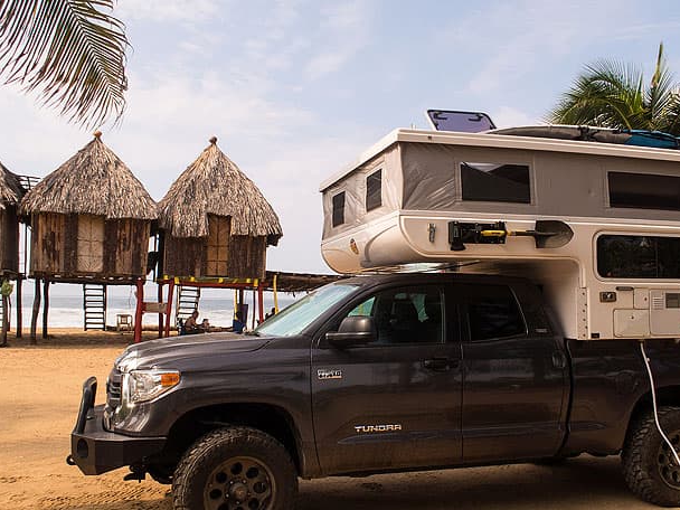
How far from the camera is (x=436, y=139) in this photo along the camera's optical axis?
5811 millimetres

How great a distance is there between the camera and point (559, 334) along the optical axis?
6066 mm

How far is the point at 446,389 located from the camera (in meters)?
5.50

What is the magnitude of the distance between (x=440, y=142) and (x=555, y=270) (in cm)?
158

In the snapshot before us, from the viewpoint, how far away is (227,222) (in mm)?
24657

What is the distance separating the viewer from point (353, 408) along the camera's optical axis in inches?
205

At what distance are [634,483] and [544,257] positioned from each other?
79.7 inches

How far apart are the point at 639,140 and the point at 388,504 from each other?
13.7 ft

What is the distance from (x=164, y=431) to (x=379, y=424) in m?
1.55

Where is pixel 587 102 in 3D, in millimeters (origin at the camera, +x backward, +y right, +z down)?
(-17668, 5949, -3674)

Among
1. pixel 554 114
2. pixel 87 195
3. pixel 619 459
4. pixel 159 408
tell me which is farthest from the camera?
pixel 87 195

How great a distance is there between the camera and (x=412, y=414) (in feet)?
17.6

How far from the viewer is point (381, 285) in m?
5.70

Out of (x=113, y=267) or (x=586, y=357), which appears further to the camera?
(x=113, y=267)

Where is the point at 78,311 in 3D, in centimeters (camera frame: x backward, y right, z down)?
(-6102, -2252, 487)

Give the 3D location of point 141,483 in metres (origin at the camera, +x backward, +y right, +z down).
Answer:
(-6.43, -1.79, 2.07)

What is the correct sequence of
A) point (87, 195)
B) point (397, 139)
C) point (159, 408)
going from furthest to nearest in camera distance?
point (87, 195) → point (397, 139) → point (159, 408)

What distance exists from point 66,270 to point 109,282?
10.6 ft

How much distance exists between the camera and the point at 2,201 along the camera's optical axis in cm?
2144

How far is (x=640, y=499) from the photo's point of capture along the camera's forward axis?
624 centimetres

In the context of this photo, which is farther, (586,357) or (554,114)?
(554,114)

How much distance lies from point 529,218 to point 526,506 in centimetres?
241

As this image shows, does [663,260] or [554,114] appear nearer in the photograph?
[663,260]
